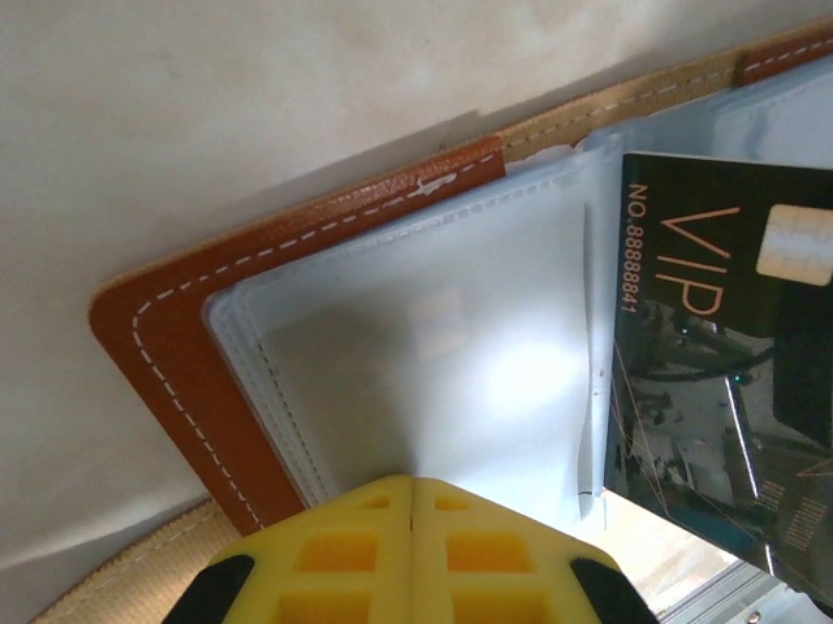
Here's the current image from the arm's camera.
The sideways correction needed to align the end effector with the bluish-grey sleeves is 0.3 centimetres to the right.
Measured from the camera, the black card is 8.2 centimetres away.
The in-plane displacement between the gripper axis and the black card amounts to 5.0 centimetres to the right and 2.9 centimetres up.
